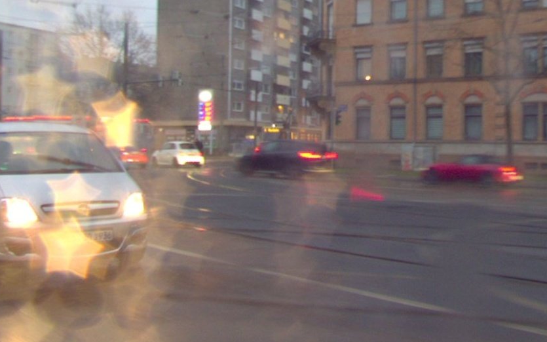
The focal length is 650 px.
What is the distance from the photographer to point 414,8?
3718 centimetres

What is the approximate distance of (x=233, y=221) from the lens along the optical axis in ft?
41.2

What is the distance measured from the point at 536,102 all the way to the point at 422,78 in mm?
6775

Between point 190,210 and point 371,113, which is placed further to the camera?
point 371,113

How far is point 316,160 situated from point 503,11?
1609 centimetres

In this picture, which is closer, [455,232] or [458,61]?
[455,232]

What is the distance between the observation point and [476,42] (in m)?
28.6

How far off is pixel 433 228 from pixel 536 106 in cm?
2508

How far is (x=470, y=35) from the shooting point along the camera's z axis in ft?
115

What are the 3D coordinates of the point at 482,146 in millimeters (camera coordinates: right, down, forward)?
(11527, -1288, 34915)

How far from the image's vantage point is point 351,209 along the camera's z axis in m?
14.9

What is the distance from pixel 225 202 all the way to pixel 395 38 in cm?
2486

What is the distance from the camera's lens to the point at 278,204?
52.9ft

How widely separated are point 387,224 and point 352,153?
28.0 meters

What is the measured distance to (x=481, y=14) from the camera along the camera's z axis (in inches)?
1133

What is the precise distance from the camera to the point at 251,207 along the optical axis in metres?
15.1

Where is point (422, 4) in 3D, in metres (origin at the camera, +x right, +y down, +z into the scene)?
(8.73, -9.46, 36.91)

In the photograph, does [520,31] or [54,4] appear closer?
[54,4]

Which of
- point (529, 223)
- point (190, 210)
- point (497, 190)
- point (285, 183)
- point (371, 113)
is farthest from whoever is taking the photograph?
point (371, 113)

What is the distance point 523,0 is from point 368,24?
378 inches

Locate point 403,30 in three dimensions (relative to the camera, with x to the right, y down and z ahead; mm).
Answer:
(7705, -8059, 37638)

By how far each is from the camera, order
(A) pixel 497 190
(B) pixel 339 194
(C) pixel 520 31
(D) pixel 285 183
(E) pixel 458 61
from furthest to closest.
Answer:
(E) pixel 458 61 → (C) pixel 520 31 → (D) pixel 285 183 → (A) pixel 497 190 → (B) pixel 339 194

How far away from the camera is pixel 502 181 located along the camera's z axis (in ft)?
75.8
